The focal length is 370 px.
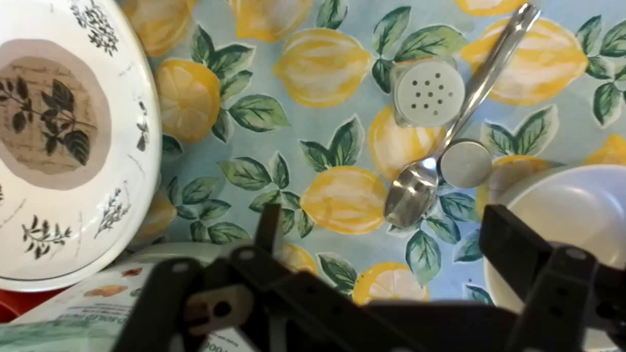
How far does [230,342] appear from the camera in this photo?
24.5cm

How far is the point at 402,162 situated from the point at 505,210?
7.59 inches

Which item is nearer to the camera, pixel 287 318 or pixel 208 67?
pixel 287 318

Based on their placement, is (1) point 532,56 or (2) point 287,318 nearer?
(2) point 287,318

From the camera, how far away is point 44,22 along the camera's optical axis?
0.35m

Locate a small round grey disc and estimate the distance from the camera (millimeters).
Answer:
[466,164], 322 millimeters

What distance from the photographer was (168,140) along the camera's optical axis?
0.37m

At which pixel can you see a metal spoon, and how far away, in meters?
[488, 75], 0.306 meters

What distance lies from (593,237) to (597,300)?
25.7 cm

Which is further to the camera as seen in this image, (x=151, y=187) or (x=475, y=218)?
(x=475, y=218)

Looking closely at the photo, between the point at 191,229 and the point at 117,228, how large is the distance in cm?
6.9

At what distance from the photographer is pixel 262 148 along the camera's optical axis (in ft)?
1.17

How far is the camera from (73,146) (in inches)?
14.90

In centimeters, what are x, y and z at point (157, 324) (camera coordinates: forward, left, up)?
(8.7, 3.6, -3.4)

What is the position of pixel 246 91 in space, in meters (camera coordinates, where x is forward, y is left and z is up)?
(0.345, 0.062, 0.078)

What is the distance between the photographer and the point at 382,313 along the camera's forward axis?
93 millimetres

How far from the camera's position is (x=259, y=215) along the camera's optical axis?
0.38 meters

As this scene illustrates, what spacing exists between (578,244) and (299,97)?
0.904ft

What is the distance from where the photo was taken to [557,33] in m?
0.29
